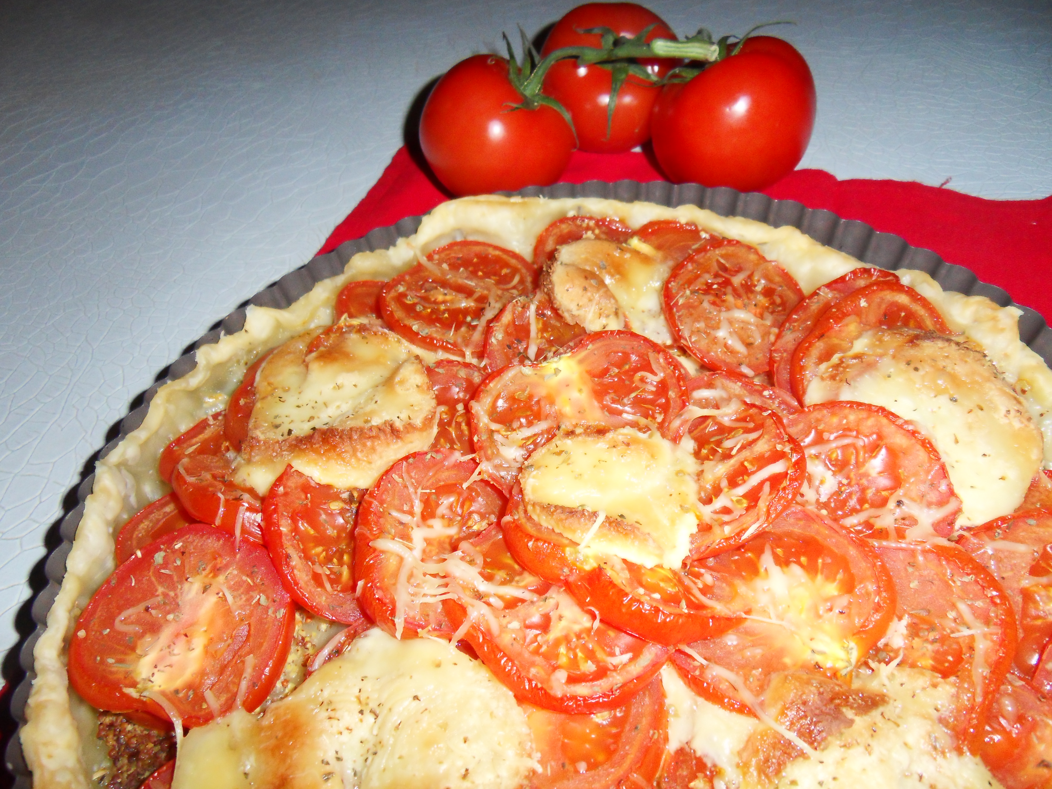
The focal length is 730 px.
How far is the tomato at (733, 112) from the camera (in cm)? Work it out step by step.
Edges: (652, 113), (815, 112)
Physical size ≈ 6.7 cm
Apparent size = √((815 − 652)² + (113 − 112)²) = 163 px
Depth = focal length × physical size / apparent size = 730 × 6.7 / 163 = 30.0 cm
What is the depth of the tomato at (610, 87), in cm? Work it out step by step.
Edges: (610, 2), (610, 153)
Physical size ≈ 6.9 cm
Apparent size = 153 − 2 = 151 px
Depth = focal length × physical size / apparent size = 730 × 6.9 / 151 = 33.4 cm
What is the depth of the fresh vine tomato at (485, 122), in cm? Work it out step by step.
Edges: (418, 134), (574, 134)
Physical size ≈ 6.6 cm
Apparent size = 574 − 418 = 156 px
Depth = focal length × physical size / apparent size = 730 × 6.6 / 156 = 30.9 cm
